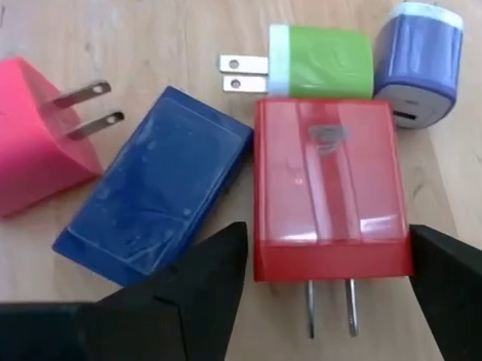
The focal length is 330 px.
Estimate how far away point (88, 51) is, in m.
0.13
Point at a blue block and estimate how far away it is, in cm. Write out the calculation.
Location: (157, 197)
Edges: (100, 274), (217, 110)
Size in pixels = √((217 − 100)² + (274 − 110)²) = 201 px
True size ≈ 5.9 cm
Distance = focal length × true size / size in pixels = 330 × 5.9 / 201 = 9.7 cm
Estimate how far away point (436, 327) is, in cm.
8.6
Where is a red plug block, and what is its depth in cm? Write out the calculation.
Location: (332, 187)
Edges: (254, 217), (404, 217)
Size in pixels = 404 − 254 = 150 px
True size ≈ 4.2 cm
Distance = focal length × true size / size in pixels = 330 × 4.2 / 150 = 9.2 cm
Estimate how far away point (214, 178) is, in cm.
10.1
